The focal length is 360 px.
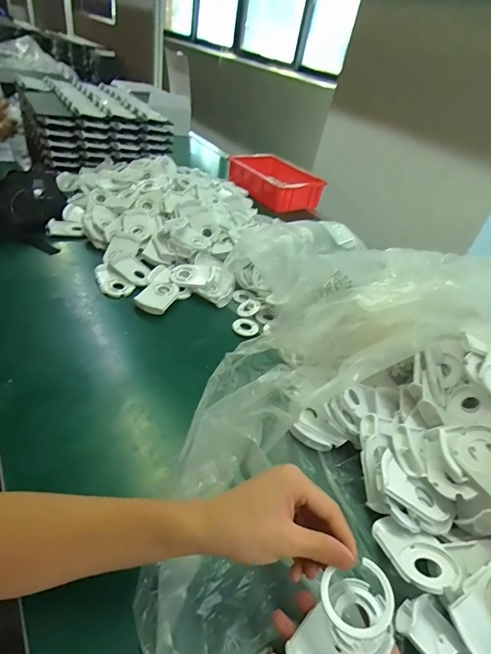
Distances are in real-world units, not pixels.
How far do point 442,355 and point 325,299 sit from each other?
18.9cm

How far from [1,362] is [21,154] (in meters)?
0.887

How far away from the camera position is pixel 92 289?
0.651 m

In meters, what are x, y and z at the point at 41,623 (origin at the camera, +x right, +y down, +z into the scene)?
(-0.162, 0.236, 0.288)

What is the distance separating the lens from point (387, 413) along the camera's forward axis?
48.7 centimetres

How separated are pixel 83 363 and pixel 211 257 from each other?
1.170 ft

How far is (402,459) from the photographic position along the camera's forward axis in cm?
41.5

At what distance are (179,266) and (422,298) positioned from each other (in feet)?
1.499

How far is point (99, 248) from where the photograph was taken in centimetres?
75.8

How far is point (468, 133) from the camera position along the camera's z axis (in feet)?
6.537

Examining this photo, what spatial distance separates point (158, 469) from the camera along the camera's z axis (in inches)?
16.39

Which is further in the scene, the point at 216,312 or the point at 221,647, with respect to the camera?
the point at 216,312

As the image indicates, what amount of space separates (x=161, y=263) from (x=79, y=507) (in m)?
0.508

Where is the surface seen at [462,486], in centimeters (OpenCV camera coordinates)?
(23.1, 17.0, 38.6)

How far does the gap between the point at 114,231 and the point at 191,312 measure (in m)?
0.268

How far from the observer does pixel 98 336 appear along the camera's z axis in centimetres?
56.7

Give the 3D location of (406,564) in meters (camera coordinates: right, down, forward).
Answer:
(0.155, 0.230, 0.350)

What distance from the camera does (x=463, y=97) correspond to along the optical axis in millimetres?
1906

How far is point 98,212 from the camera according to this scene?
2.627 feet

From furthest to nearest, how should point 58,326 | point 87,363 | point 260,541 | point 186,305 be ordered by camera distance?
point 186,305 → point 58,326 → point 87,363 → point 260,541

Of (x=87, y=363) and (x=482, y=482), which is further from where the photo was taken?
(x=87, y=363)

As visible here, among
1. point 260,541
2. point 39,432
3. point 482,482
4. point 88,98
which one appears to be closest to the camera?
point 260,541

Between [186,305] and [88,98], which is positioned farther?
[88,98]
